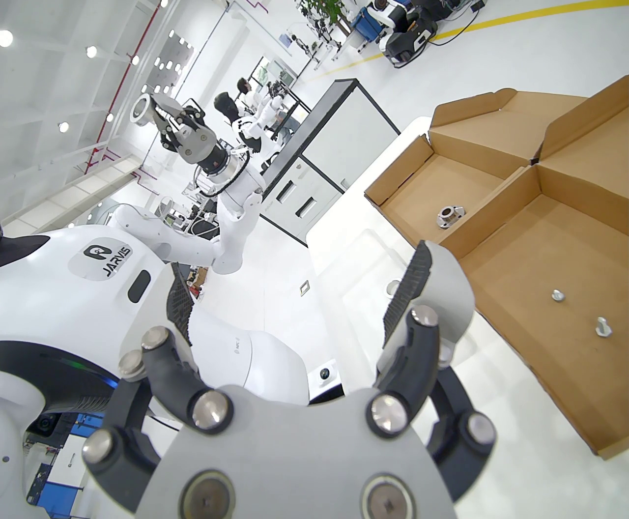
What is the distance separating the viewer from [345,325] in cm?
55.5

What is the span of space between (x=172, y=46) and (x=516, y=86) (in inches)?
209.78

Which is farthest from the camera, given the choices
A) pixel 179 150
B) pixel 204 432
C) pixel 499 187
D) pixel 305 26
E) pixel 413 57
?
pixel 305 26

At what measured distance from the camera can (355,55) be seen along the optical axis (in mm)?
4279

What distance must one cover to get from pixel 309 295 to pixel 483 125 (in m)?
1.73

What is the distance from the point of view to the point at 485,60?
179.2cm

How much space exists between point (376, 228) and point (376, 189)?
0.11m

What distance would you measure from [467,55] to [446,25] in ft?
3.96

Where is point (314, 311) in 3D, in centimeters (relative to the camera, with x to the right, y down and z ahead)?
(8.2, 50.5, 188.3)

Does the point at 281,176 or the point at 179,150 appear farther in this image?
the point at 281,176

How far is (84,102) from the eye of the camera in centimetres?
401.7

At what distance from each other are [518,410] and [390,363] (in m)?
0.35

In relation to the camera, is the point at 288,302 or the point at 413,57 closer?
the point at 288,302

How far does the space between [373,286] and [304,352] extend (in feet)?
4.41

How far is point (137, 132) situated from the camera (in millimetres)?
5106

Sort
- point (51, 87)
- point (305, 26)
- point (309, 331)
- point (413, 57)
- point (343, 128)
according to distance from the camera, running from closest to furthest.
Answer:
point (343, 128) < point (309, 331) < point (413, 57) < point (51, 87) < point (305, 26)

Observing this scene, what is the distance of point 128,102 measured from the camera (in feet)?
15.16

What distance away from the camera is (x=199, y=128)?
1.345 feet

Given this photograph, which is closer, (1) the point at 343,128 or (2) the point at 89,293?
(2) the point at 89,293

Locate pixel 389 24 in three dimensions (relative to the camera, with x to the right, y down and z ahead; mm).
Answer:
(1149, -2941, 2894)

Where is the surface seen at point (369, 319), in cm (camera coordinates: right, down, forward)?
(14.7, 15.9, 52.3)

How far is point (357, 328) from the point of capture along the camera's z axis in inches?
21.02

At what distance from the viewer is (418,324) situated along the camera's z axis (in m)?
0.07
